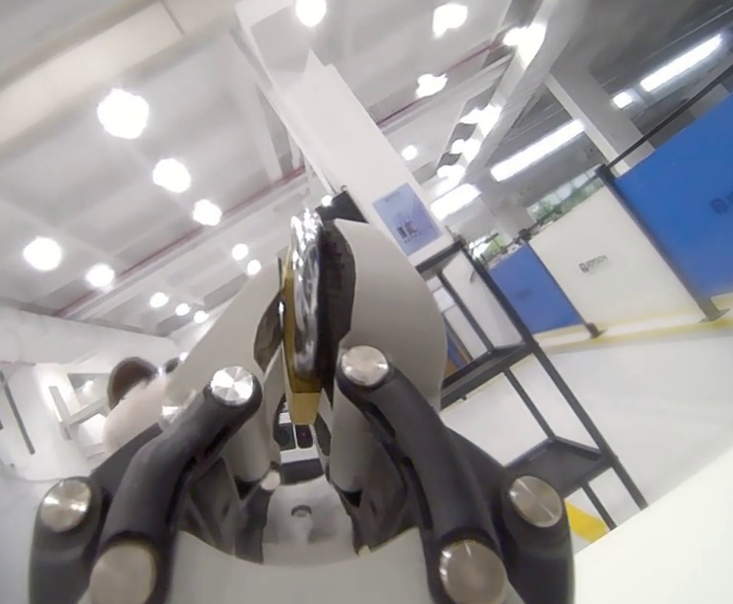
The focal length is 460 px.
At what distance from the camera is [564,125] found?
21.389 ft

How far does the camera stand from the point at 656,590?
0.476 meters

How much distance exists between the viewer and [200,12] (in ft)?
9.353

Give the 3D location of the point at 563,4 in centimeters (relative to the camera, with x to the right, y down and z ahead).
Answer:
(207.4, -310.6, 469.0)

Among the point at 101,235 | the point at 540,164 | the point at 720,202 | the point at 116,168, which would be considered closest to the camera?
the point at 720,202

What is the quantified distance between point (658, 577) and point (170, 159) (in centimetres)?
482.3

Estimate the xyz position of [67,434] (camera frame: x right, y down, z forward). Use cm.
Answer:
(-372.0, 167.1, 551.4)

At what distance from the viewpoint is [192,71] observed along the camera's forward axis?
3564 mm

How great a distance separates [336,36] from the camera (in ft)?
12.974

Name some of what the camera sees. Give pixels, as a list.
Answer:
- lock [304,343]

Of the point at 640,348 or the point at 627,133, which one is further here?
the point at 627,133

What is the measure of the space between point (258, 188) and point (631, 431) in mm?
4832

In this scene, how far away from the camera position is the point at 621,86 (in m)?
6.073

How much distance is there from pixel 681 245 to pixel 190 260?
5.504m

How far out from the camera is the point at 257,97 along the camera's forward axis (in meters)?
4.299

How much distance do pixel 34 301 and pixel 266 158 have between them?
11.087 ft

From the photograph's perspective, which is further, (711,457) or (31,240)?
(31,240)

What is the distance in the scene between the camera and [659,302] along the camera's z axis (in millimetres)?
3278
